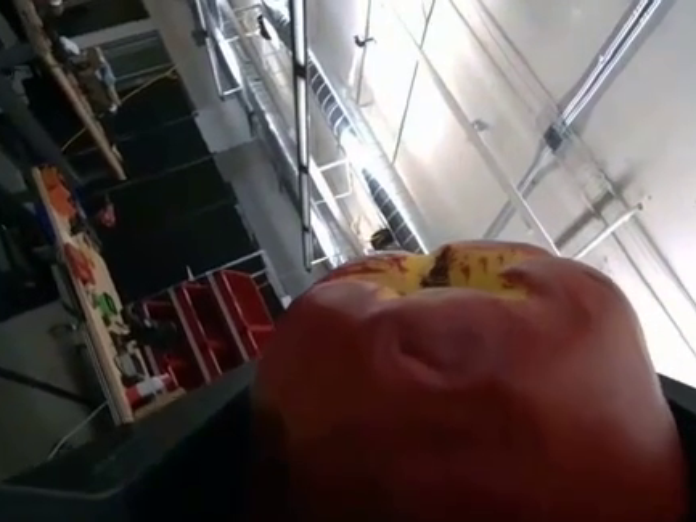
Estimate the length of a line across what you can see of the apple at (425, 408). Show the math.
True size ≈ 6.3 cm
Endpoints: (254, 408), (667, 408)
Apparent size = 667 - 254 = 413 px
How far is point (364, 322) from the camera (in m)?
0.077
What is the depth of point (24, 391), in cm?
323.8
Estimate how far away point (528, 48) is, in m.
3.026
